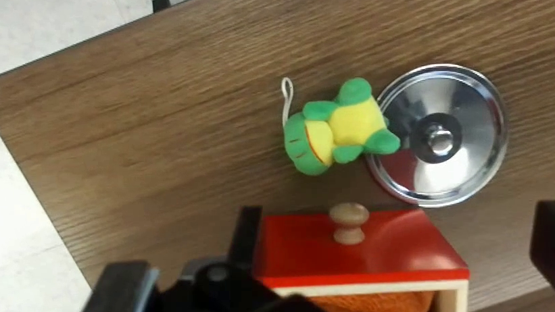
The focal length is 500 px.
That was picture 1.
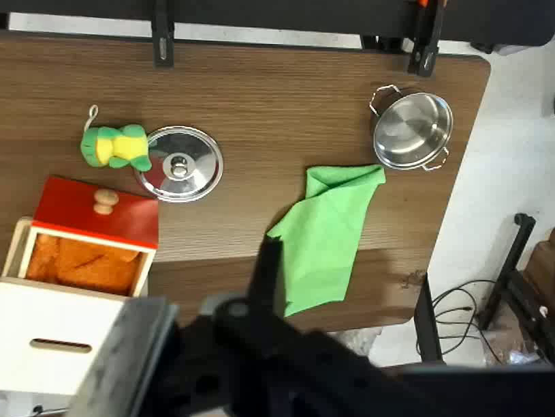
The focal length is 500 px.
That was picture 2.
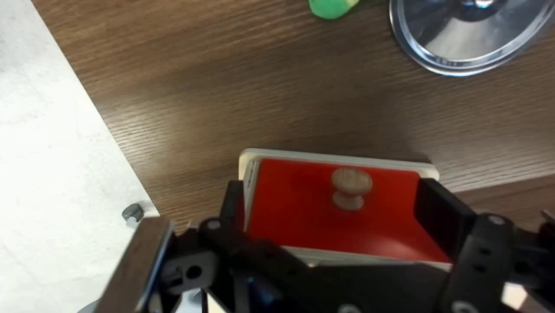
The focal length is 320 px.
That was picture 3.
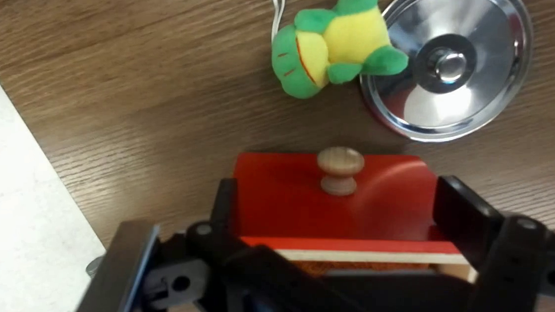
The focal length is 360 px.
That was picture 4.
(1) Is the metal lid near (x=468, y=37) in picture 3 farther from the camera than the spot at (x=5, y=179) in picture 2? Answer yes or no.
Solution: No
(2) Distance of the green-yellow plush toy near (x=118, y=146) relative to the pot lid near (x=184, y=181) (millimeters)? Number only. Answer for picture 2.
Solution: 86
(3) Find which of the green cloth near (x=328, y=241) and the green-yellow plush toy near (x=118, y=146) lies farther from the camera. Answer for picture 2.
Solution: green cloth
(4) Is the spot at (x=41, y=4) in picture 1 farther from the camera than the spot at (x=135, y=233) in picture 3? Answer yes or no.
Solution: Yes
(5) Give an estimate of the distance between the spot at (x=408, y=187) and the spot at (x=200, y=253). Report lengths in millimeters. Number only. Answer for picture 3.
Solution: 140
